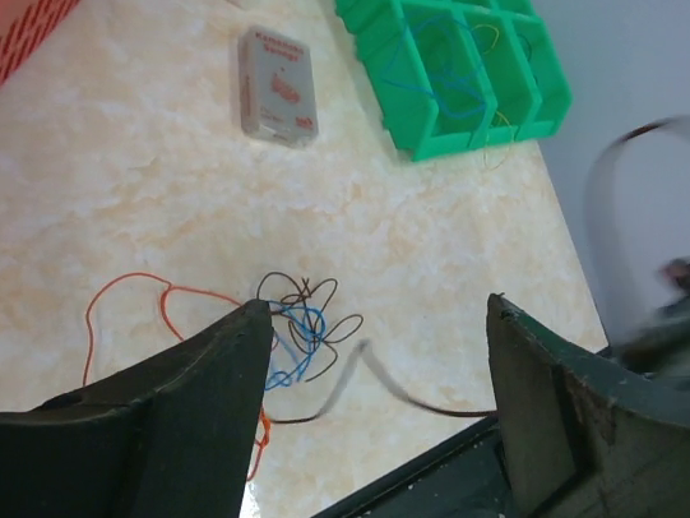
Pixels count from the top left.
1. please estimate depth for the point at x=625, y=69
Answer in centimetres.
~75.8 cm
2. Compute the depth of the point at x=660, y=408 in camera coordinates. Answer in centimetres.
~6.6 cm
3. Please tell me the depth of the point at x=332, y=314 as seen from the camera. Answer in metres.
~0.476 m
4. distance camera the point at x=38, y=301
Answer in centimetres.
~34.1 cm
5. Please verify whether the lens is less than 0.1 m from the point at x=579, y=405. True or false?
True
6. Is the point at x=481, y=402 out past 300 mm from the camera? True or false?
True
